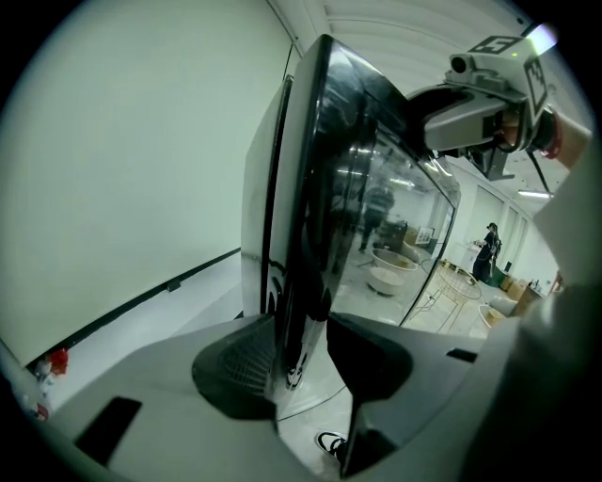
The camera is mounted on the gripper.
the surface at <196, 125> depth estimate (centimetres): 46.7
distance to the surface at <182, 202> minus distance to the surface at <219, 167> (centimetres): -14.2
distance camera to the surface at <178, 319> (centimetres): 49.3
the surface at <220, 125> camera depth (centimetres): 58.7
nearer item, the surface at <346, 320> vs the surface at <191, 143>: surface at <346, 320>
